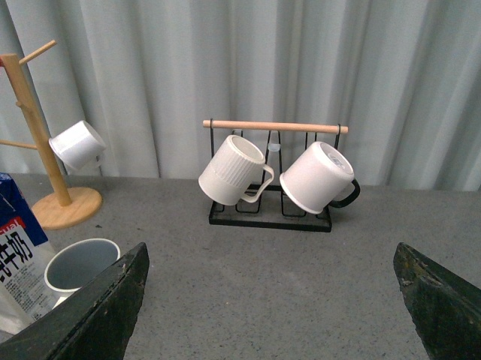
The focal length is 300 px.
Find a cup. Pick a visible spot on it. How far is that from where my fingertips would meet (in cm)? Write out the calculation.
Where the fingertips would meet: at (264, 250), depth ≈ 10.0 cm
Cup: at (237, 161), depth ≈ 47.2 cm
Ahead = object depth - fingertip depth = 47.2 - 10.0 = 37.2 cm
Right of the fingertips ≈ -1.3 cm
Down from the fingertips ≈ -5.7 cm
Straight-line distance = √(ahead² + right² + down²) = √(37.2² + (-1.3)² + (-5.7)²) = 37.7 cm
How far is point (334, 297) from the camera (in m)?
0.42
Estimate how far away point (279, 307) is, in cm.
40.4
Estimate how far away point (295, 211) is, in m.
0.59
